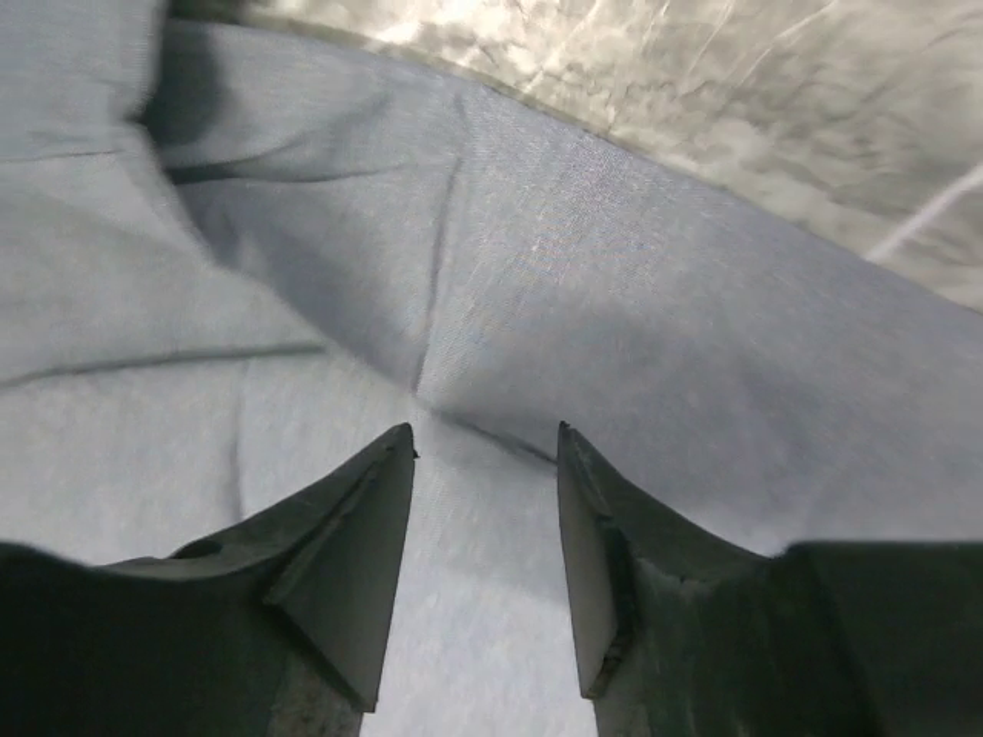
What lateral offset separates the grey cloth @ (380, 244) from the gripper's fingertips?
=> Looks like 1.0 inches to the left.
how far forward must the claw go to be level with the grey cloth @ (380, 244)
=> About 1.5 inches along the axis.
